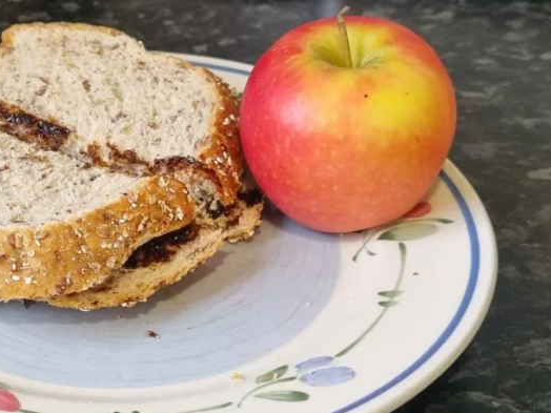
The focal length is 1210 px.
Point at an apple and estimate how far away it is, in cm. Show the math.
Location: (347, 121)
Edges: (282, 209), (414, 33)
Size in the image = √((414 − 282)² + (209 − 33)²) = 220 px
Physical size ≈ 7.0 cm
Distance = focal length × physical size ÷ size in the image = 1210 × 7.0 ÷ 220 = 38.5 cm
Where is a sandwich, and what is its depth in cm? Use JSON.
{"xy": [50, 174], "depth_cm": 39.8}
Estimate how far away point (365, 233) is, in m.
0.404
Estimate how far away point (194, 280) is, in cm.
39.5
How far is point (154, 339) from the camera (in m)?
0.368
